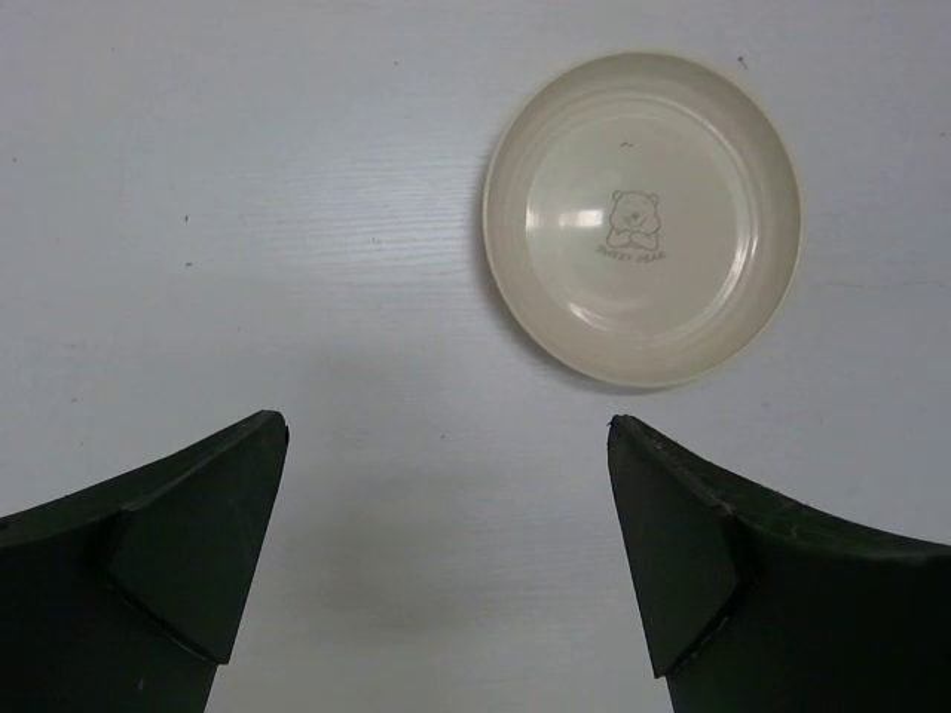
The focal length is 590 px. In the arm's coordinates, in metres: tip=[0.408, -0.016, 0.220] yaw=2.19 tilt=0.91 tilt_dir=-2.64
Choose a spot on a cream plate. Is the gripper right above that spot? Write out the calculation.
Cream plate: pixel (642, 222)
Spot straight below the gripper: (408, 396)
Error right in the picture ≈ 0.145 m
Error up in the picture ≈ 0.108 m
Picture right, in the arm's axes = (cos(yaw), sin(yaw)) = (cos(2.19), sin(2.19)) = (-0.580, 0.814)
Picture up, in the arm's axes = (-sin(yaw), cos(yaw)) = (-0.814, -0.580)
Move = error right × picture right + error up × picture up = 0.145 × (-0.580, 0.814) + 0.108 × (-0.814, -0.580) = (-0.172, 0.055) m
New position = tip + move = (0.408, -0.016) + (-0.172, 0.055) = (0.236, 0.039) m
Distance to move = √((-0.172)² + 0.055²) = 0.181 m
Lined up (within 0.02 m)? 0.181 ≥ 0.02, so no
